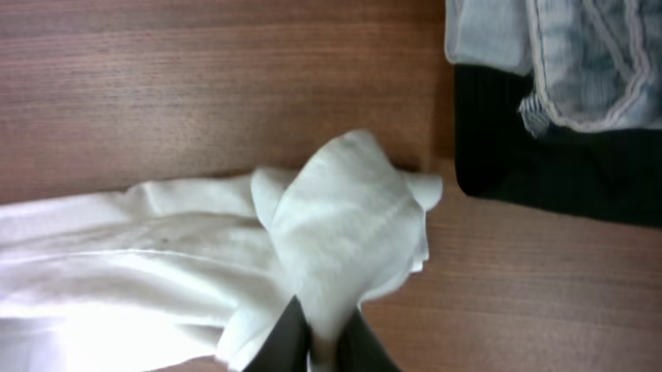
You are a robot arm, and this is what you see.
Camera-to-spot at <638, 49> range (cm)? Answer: Maybe 11.1 centimetres.
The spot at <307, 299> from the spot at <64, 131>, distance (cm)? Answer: About 23.1 centimetres.
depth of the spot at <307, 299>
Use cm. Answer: Somewhere near 8.0 centimetres.
